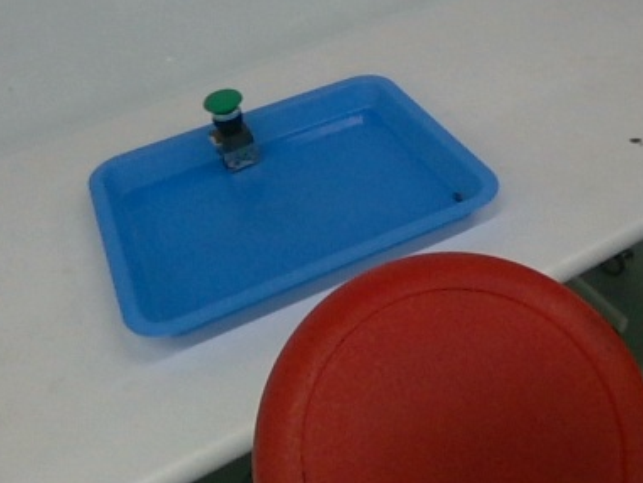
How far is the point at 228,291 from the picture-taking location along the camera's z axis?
0.559 metres

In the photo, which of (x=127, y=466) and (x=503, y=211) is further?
(x=503, y=211)

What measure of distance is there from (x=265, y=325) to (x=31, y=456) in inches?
7.19

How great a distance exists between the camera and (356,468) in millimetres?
62

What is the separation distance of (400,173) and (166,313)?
24.9cm

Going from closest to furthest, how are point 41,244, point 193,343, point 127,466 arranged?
point 127,466 < point 193,343 < point 41,244

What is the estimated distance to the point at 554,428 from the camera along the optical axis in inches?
2.41

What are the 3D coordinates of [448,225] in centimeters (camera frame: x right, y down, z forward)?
(10.4, -1.4, 54.6)

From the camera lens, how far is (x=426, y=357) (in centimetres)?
6.5

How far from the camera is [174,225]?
0.635m

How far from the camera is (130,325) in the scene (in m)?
0.510

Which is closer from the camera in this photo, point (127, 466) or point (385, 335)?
point (385, 335)

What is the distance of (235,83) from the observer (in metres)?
0.828

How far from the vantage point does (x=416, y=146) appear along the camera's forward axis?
2.173ft

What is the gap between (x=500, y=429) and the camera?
0.202 ft

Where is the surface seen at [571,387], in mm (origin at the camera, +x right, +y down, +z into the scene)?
(23, 14, 62)

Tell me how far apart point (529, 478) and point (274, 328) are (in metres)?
0.472

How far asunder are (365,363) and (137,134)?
74.8 cm

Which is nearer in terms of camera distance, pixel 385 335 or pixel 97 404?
pixel 385 335

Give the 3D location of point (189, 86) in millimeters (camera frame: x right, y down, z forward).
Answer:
(-160, -192, 849)

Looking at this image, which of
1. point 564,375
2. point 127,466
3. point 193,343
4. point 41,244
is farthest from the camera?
point 41,244

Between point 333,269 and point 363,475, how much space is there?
18.22 inches
